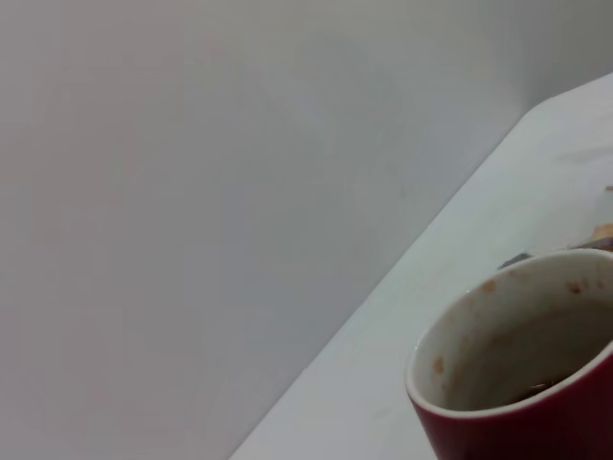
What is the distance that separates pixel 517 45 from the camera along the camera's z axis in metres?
0.699

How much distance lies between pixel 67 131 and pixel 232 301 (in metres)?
0.174

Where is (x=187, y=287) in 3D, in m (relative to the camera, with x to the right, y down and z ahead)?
(-0.086, 0.042, 0.443)

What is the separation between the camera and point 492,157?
65.4 centimetres

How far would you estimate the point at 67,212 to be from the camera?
15.61 inches

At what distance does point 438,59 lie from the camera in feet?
2.028

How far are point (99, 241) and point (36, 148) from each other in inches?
2.90

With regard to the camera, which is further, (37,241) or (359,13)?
(359,13)

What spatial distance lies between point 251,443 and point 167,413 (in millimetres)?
73

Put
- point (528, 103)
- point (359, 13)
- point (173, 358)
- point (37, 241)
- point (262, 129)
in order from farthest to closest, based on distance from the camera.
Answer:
point (528, 103) > point (359, 13) > point (262, 129) > point (173, 358) > point (37, 241)

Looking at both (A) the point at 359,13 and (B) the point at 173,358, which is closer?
(B) the point at 173,358

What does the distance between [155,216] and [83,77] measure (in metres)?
0.108

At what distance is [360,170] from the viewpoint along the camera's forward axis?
21.61 inches

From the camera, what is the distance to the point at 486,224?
1.721 feet

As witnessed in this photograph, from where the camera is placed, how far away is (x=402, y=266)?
0.556 metres

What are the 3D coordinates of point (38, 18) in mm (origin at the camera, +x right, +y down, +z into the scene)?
(-177, -145, 400)

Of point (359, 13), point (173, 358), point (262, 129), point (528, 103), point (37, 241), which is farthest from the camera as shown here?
point (528, 103)

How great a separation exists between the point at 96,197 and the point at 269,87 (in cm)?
17.6

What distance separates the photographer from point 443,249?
534 millimetres

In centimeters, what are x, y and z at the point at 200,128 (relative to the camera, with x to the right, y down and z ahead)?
(-7.8, -8.1, 45.9)

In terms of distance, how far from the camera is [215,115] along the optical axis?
0.466 meters

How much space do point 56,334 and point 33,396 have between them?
0.040 m

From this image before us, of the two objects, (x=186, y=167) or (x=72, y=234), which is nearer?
(x=72, y=234)
